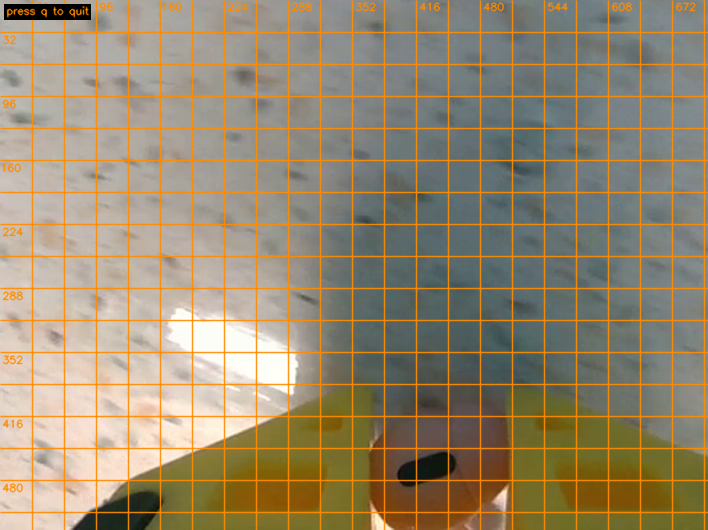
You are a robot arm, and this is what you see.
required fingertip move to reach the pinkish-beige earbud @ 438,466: 0.0 in left, then 0.0 in down, then 0.3 in back
